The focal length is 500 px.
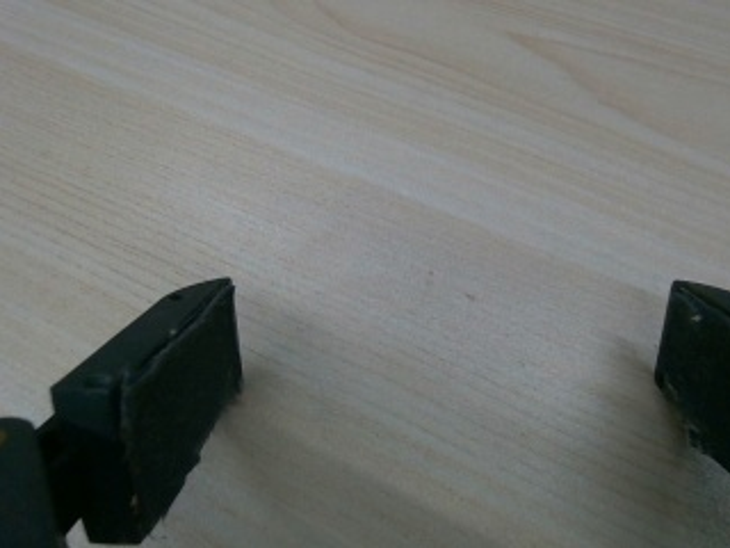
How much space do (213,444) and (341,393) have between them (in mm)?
26

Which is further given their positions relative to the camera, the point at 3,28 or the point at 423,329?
the point at 3,28

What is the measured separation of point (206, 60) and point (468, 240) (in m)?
0.096

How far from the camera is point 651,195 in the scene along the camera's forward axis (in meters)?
0.118

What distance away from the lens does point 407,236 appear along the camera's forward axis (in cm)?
11.7

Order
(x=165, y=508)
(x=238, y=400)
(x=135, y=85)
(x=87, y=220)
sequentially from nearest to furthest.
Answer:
(x=165, y=508)
(x=238, y=400)
(x=87, y=220)
(x=135, y=85)

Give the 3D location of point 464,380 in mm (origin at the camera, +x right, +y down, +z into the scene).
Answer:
(21, 22, 100)

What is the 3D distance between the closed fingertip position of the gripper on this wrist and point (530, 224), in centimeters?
3.0

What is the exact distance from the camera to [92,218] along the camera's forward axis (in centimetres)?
12.5

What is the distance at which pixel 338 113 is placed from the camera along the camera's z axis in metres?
0.137

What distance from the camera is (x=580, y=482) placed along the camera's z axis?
90 millimetres

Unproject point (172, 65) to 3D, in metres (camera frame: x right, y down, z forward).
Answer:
(-0.056, -0.061, 0.150)

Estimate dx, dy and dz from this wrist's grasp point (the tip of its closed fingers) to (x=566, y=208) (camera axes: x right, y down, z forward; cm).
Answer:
(3.2, -2.5, 0.7)

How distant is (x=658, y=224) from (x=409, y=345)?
0.223ft

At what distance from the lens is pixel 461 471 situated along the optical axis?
92 millimetres

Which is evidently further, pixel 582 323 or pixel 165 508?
pixel 582 323

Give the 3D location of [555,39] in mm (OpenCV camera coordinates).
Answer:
(58, -71, 146)

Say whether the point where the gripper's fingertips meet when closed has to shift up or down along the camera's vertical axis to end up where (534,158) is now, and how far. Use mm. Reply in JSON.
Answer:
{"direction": "up", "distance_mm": 39}

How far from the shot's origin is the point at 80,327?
4.40 inches

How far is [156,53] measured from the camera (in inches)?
6.00

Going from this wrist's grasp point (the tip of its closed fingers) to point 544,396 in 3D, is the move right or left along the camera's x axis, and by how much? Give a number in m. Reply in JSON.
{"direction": "right", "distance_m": 0.018}

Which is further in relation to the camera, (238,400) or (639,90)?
(639,90)

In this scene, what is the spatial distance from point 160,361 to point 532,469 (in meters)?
0.069

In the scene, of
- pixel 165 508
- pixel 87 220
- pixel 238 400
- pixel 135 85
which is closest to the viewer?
pixel 165 508

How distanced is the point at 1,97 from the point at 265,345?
11.2 cm

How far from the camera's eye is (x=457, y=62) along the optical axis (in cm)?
14.4

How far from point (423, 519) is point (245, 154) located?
9.6cm
